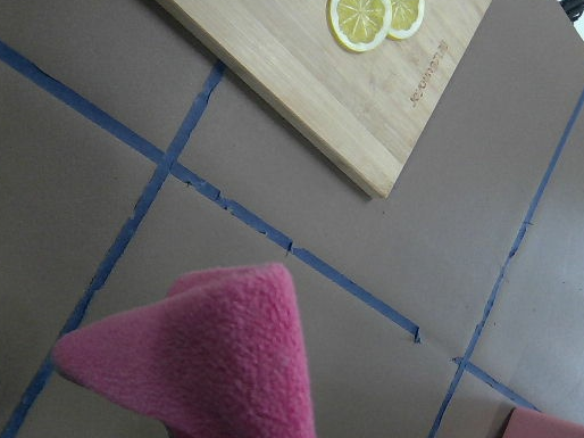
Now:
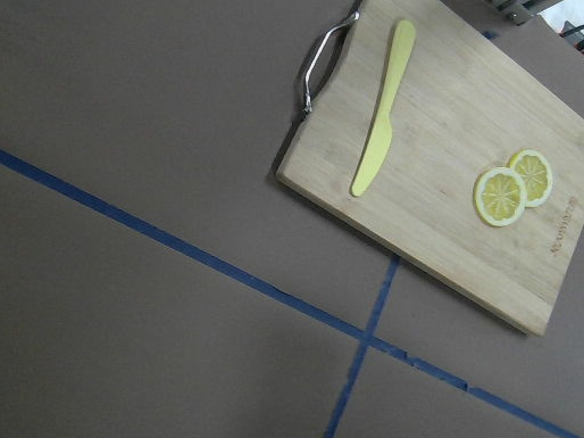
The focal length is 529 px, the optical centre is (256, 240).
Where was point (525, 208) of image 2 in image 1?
[387, 37]
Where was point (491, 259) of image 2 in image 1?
[339, 92]
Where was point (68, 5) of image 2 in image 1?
out of view
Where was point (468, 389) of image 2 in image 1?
[293, 250]
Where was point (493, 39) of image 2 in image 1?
out of view
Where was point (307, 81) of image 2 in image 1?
out of view
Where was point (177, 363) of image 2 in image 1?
out of view
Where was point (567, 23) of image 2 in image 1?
out of view
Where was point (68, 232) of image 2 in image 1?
out of view
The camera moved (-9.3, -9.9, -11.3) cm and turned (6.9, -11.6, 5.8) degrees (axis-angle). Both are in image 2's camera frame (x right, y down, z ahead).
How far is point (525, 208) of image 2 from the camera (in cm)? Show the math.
Match in image 1: (387, 37)
Lens distortion: small
With the camera's turn undone = (387, 37) rotated by (-6.9, 11.6, -5.8) degrees = (481, 78)
Parallax in y = 78 - 208 = -130 px
Pixels from centre = 78 - 240 = -162 px
Depth = (focal length * move down - pixels from centre * move ahead) / parallax = (529 * (-9.9) - (-162) * (-11.3)) / (-130) = (-5237.1 - 1830.6) / (-130) = -7067.7 / (-130) = 54.4 cm
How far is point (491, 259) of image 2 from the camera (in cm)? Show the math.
Match in image 1: (339, 92)
Lens distortion: small
With the camera's turn undone = (339, 92) rotated by (-6.9, 11.6, -5.8) degrees = (437, 140)
Parallax in y = 140 - 259 = -119 px
Pixels from centre = 140 - 240 = -100 px
Depth = (focal length * move down - pixels from centre * move ahead) / parallax = (529 * (-9.9) - (-100) * (-11.3)) / (-119) = (-5237.1 - 1130) / (-119) = -6367.1 / (-119) = 53.5 cm
